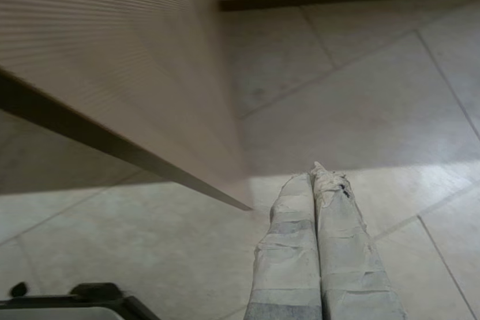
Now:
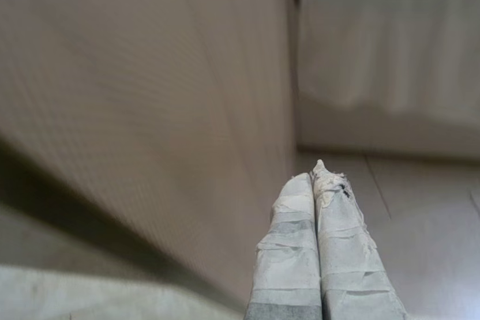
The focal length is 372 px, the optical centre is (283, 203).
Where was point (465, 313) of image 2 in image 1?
[419, 154]
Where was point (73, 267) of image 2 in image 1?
[3, 187]
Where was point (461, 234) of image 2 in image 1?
[410, 74]
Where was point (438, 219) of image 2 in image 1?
[385, 62]
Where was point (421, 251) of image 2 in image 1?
[371, 100]
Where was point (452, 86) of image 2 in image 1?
out of view
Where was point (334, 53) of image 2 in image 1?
out of view
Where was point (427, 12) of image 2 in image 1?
out of view
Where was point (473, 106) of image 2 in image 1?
out of view
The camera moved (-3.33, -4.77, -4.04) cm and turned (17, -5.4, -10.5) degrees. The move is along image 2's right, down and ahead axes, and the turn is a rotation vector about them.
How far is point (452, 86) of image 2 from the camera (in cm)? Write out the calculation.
In image 1: out of view, so can't triangulate
Estimated depth ≈ 61.7 cm
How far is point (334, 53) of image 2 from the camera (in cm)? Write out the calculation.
In image 1: out of view, so can't triangulate
Estimated depth ≈ 58.6 cm
